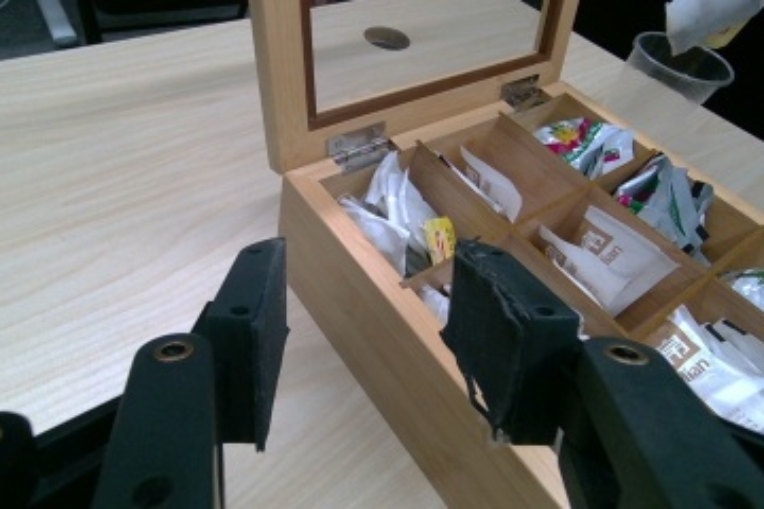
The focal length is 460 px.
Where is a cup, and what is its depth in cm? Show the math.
Position in the image: (695, 71)
Endpoints: (635, 37), (719, 86)
Apparent size = √((719 − 635)² + (86 − 37)²) = 97 px
True size ≈ 6.8 cm
Distance from the camera = focal length × true size ÷ apparent size = 460 × 6.8 ÷ 97 = 32.2 cm
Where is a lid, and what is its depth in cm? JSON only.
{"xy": [391, 62], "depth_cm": 24.6}
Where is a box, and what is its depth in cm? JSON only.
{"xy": [436, 113], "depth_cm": 26.5}
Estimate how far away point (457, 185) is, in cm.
23.7
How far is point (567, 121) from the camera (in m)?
0.31
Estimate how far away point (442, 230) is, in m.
0.23
